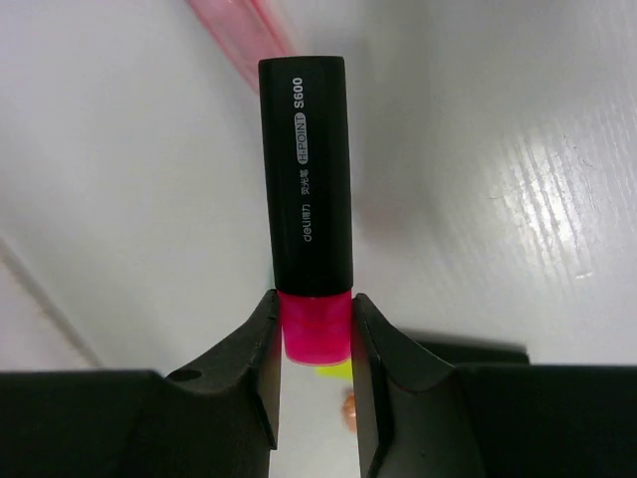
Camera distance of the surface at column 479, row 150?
Roughly 150mm.
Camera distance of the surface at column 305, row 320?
Roughly 133mm.
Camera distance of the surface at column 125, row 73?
Roughly 183mm.
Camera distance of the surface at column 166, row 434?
Roughly 41mm.
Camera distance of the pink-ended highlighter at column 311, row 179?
Roughly 114mm.
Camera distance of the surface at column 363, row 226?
Roughly 180mm.
